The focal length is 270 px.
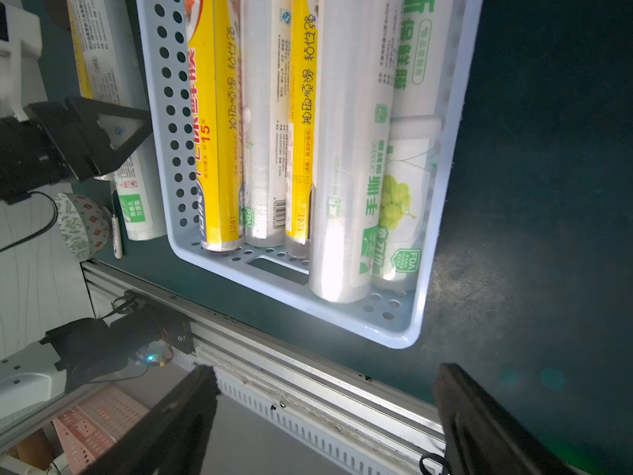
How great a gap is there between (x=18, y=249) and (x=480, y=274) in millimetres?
827

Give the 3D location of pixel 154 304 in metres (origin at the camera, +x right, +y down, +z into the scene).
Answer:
(-0.295, 0.113, 0.486)

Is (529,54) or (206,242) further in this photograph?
(206,242)

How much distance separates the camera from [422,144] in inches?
6.61

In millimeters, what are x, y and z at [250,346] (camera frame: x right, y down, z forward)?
(-97, 150, 395)

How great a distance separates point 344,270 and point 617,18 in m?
0.206

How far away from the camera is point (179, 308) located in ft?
1.492

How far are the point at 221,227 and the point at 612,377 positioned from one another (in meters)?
0.316

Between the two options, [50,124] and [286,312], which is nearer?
[50,124]

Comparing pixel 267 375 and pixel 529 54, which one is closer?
pixel 529 54

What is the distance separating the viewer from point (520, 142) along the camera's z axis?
0.599ft

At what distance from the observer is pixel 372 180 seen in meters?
0.164

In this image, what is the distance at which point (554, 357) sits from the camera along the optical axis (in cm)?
20.4

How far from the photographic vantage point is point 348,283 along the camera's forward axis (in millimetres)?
182

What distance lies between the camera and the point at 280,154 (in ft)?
0.781

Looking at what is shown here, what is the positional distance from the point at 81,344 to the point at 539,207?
559 millimetres

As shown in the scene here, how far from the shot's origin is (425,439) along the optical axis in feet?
0.921

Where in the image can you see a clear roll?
(343, 185)
